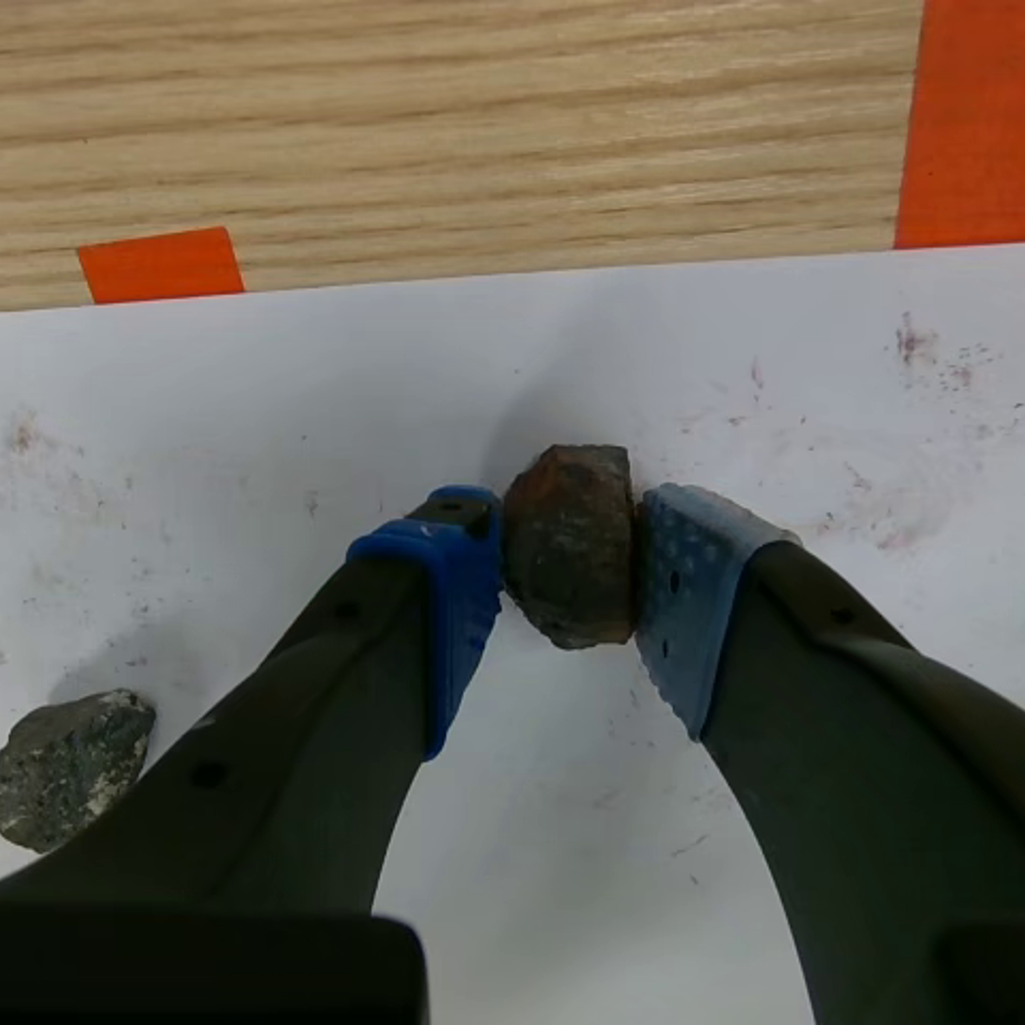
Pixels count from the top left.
Were the wrist camera rolled upside down about its lens axis, would the grey mineral at pixel <73, 757> show up to the left or right of the dark reddish-brown mineral at pixel <566, 507>?
right
From the camera's view, which side of the dark reddish-brown mineral at pixel <566, 507> faces away from the grey mineral at pixel <73, 757>, right or left, so a sideways reach there won't hit the grey mineral at pixel <73, 757>?
right
Suppose a haze effect is added that grows stronger toward the bottom of the picture; which of the dark reddish-brown mineral at pixel <566, 507> or the grey mineral at pixel <73, 757> looks hazier?
the grey mineral
Would a line sliding down from the top of the photo reach the grey mineral at pixel <73, 757> before the dark reddish-brown mineral at pixel <566, 507>?
no
